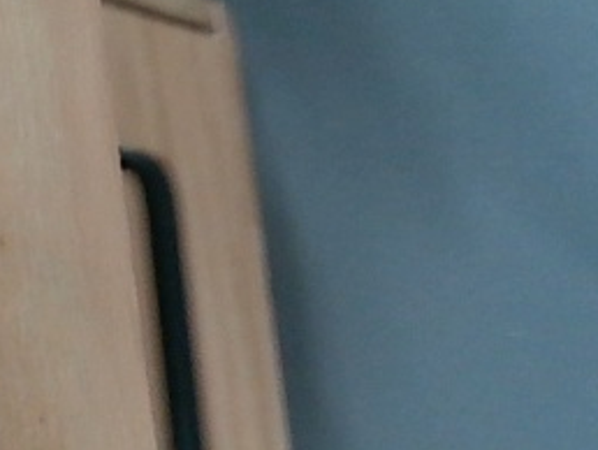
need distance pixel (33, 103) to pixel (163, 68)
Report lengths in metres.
Around 0.141 m, point to point.

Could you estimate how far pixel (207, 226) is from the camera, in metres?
Close to 0.363 m.

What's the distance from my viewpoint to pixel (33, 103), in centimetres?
21.1 cm, roughly.

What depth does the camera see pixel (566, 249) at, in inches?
Estimated at 14.1 in.

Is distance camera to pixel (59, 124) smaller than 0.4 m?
yes

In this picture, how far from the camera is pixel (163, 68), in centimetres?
The camera is 34.8 cm from pixel (163, 68).

